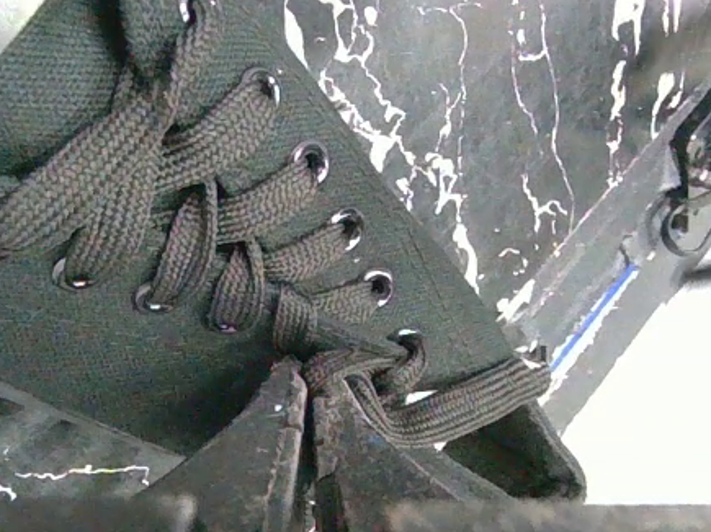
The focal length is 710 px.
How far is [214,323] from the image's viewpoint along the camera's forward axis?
134 mm

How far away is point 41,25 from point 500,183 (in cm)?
19.6

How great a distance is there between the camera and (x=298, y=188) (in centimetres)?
12.5

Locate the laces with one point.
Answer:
(178, 214)

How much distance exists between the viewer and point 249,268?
126mm

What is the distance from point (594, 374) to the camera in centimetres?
39.2

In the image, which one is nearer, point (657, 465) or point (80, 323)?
point (80, 323)

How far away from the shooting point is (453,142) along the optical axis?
237 mm

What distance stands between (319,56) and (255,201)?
0.257ft

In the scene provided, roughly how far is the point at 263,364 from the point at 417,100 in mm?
107

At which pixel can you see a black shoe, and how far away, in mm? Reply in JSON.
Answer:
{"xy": [97, 353], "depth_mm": 126}

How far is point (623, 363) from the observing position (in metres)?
0.417

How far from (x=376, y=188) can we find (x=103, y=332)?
58 mm

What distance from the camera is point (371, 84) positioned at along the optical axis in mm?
202

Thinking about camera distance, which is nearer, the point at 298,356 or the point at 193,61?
the point at 193,61

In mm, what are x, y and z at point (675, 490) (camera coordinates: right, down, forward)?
(277, 195, 616)

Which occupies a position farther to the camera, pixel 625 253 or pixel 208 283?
pixel 625 253

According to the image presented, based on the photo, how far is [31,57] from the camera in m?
0.096

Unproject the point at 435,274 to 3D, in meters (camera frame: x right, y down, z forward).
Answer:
(0.017, 0.002, 0.157)
